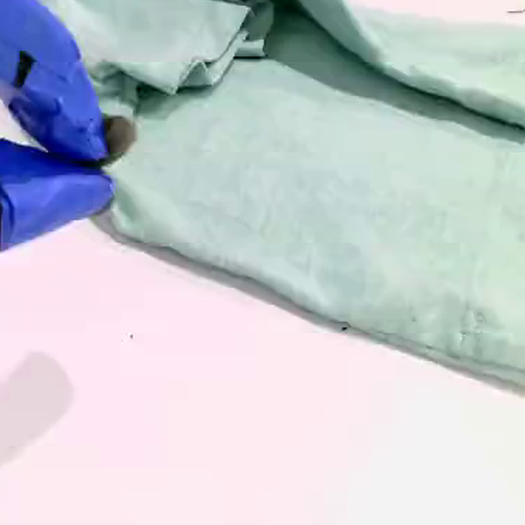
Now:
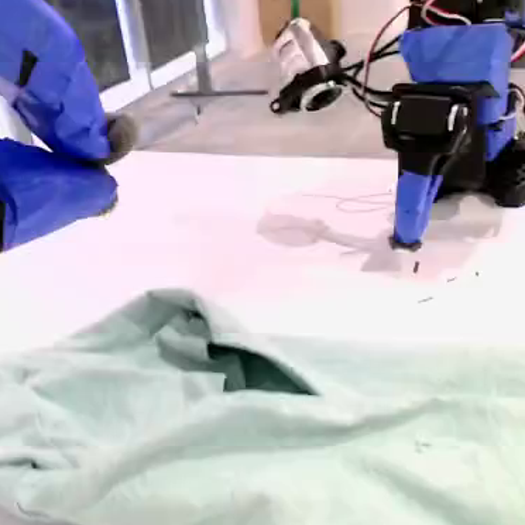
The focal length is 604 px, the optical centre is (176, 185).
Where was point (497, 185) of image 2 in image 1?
out of view
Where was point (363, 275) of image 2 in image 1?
out of view
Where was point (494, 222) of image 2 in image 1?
out of view
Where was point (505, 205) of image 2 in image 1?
out of view
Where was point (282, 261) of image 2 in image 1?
out of view
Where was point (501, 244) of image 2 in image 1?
out of view
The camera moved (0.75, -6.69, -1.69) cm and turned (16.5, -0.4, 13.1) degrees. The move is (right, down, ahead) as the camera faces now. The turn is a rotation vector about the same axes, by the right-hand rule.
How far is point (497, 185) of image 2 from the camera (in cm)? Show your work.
Same point in image 1: out of view, so can't triangulate
Depth by eye ≈ 25.1 cm
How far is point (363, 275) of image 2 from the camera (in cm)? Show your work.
Same point in image 1: out of view, so can't triangulate
Depth by eye ≈ 22.8 cm
